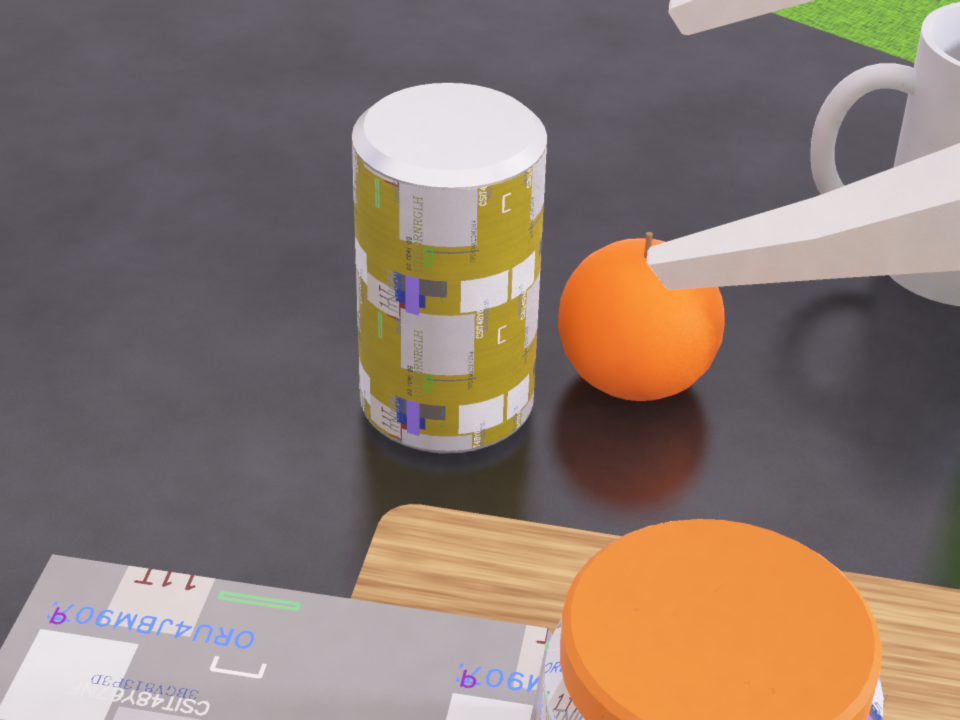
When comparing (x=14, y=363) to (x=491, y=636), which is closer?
(x=491, y=636)

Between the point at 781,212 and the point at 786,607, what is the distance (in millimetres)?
97

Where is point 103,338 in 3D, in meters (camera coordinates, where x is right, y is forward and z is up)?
(-0.150, 0.665, 0.009)

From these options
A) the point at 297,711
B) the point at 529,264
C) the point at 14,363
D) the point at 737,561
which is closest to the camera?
the point at 737,561

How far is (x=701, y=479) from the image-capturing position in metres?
0.606

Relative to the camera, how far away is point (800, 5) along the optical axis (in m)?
2.665

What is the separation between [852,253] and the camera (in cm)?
39.0

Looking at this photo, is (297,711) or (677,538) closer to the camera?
(677,538)

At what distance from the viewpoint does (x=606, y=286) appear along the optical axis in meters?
0.609

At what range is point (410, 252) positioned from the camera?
557mm

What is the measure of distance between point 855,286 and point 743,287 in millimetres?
48

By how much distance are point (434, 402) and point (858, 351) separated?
18.4cm

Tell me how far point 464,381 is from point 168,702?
0.161 metres

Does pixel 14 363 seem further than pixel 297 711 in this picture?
Yes

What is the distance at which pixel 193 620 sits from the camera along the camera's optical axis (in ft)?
1.689

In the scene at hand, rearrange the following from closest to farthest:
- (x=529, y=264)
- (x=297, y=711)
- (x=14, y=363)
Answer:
(x=297, y=711), (x=529, y=264), (x=14, y=363)

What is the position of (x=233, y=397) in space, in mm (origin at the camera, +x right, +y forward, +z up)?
(-94, 637, -14)

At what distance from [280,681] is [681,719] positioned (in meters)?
0.157

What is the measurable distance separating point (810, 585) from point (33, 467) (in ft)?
1.013

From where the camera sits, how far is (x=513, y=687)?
19.54 inches

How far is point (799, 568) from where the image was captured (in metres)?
0.421

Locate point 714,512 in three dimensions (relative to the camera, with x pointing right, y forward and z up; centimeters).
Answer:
(8.3, 59.2, -5.4)

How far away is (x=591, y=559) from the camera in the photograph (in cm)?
42.3
